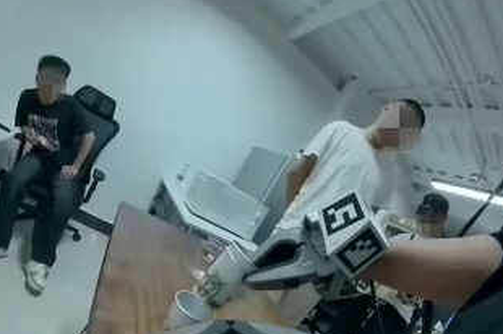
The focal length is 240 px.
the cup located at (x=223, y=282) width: 5.9 centimetres
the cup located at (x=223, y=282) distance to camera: 34.3 centimetres
